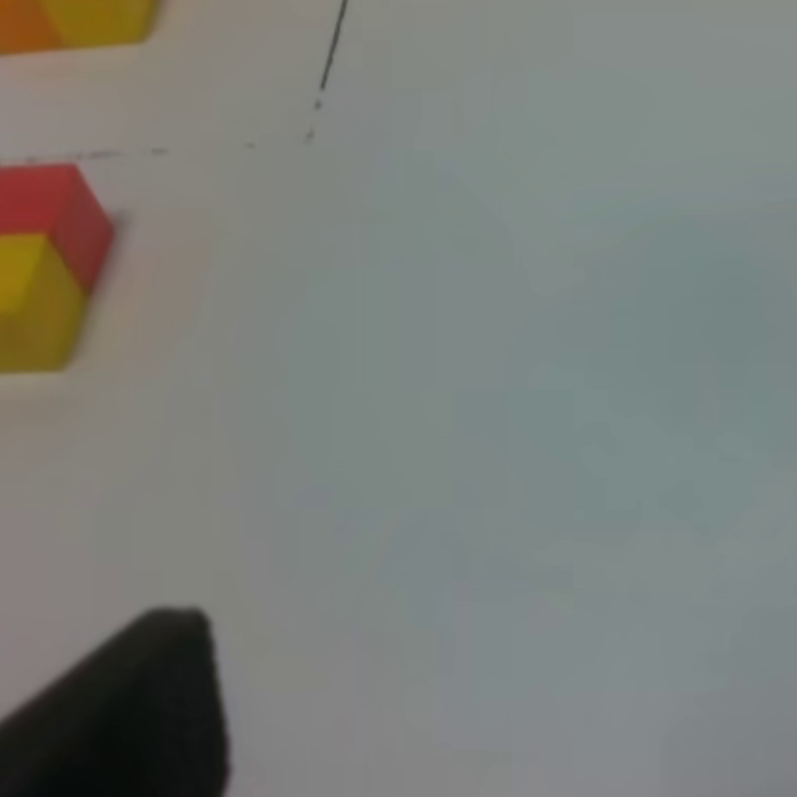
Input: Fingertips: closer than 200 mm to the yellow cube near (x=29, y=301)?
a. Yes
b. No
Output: b
